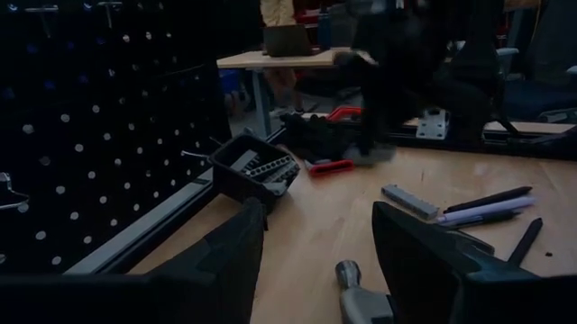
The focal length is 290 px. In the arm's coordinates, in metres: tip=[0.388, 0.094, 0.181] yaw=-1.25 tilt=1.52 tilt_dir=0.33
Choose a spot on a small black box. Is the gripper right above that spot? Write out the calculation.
Small black box: pixel (255, 169)
Spot straight below the gripper: below the picture
Offset right in the picture ≈ -0.070 m
Offset up in the picture ≈ 0.293 m
Picture right, in the arm's axes = (cos(yaw), sin(yaw)) = (cos(-1.25), sin(-1.25)) = (0.315, -0.949)
Picture up, in the arm's axes = (-sin(yaw), cos(yaw)) = (0.949, 0.315)
Move = offset right × picture right + offset up × picture up = -0.070 × (0.315, -0.949) + 0.293 × (0.949, 0.315) = (0.256, 0.159) m
New position = tip + move = (0.388, 0.094) + (0.256, 0.159) = (0.644, 0.253) m
Length of the move = √(0.256² + 0.159²) = 0.301 m
Lined up (within 0.02 m)? 0.301 ≥ 0.02, so no
